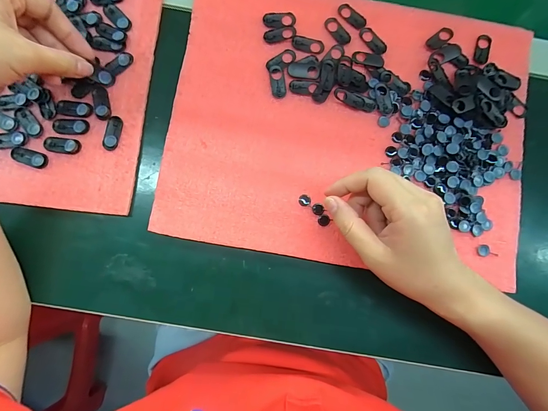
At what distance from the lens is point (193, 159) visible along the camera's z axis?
0.931 ft

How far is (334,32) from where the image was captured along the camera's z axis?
30.3 cm

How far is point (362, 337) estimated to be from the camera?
0.283 meters

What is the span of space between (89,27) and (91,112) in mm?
84

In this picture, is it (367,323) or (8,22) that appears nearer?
(8,22)

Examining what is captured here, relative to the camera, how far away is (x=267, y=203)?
0.929 ft

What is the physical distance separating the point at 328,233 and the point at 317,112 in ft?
0.381

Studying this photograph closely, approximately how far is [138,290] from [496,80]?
15.49 inches

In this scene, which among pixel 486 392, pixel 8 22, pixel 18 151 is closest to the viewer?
pixel 8 22

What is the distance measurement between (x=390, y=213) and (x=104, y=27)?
1.020ft

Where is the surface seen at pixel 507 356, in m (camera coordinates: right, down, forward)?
(0.188, 0.122, 0.247)

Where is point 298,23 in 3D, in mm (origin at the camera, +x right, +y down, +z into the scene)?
(24, -178, 301)

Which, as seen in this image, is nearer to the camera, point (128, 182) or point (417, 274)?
point (417, 274)

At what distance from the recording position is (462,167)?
0.288m

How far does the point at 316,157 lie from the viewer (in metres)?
0.291

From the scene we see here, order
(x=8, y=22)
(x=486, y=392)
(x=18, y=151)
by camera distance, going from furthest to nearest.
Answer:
(x=486, y=392), (x=18, y=151), (x=8, y=22)

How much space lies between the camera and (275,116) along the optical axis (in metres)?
0.293

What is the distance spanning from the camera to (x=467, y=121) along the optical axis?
0.297 m

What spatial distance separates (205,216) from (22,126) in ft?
0.611

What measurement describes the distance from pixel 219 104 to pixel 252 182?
0.081 meters

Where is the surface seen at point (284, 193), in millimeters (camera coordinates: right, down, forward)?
(10, -11, 285)

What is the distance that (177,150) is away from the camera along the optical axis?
0.284 meters

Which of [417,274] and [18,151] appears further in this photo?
[18,151]
